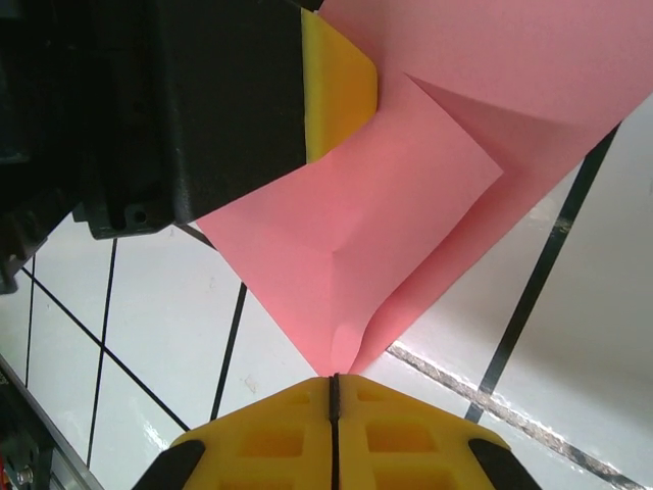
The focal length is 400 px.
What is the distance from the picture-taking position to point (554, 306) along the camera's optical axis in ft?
0.351

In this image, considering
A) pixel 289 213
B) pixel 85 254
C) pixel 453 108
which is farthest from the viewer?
pixel 85 254

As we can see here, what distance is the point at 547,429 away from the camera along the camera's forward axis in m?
0.111

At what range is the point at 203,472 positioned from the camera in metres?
0.057

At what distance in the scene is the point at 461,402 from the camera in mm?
124

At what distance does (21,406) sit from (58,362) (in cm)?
8.4

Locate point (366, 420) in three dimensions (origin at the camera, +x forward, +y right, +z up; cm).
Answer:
(7.0, 0.7, -3.0)

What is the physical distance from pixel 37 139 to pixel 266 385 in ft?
0.430

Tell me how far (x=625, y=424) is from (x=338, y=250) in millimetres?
94

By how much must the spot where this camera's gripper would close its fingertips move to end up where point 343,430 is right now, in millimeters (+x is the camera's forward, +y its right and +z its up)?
(-27, 1, 4)

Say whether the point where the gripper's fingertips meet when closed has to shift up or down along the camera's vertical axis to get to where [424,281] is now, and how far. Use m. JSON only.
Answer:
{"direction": "up", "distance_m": 0.024}

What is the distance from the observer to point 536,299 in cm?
10.9

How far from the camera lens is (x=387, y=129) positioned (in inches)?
5.04

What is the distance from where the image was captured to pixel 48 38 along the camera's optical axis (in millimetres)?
69

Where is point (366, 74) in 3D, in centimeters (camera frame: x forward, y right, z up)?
(11.8, 1.2, 5.2)

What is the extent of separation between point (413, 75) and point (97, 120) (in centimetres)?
8.7

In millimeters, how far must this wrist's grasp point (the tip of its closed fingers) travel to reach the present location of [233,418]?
29

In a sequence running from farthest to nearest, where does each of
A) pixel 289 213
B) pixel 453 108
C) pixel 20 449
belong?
1. pixel 20 449
2. pixel 289 213
3. pixel 453 108

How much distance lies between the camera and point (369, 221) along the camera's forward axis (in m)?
0.135

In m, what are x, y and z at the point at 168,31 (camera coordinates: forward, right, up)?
(0.077, -0.030, 0.042)

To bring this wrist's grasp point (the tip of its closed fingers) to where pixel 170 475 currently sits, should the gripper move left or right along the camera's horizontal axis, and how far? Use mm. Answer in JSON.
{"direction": "left", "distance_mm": 24}

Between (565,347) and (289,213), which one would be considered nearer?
(565,347)

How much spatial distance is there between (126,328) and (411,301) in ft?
0.577

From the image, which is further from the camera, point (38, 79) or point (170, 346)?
point (170, 346)

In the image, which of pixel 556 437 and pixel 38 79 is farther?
pixel 556 437

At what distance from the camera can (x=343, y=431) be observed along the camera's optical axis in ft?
0.218

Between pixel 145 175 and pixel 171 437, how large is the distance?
17.5 centimetres
